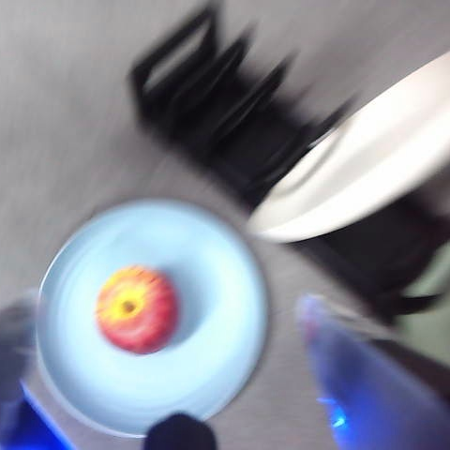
(1) Were the apple exchanged with an item placed at the very middle of the picture, in which direction, left or right, would the item be carried?
1) right
2) left
Solution: 2
(2) After a pan to centre the apple that stops halfway, on which side of centre does the apple remain, right or left?
1) left
2) right
Solution: 1
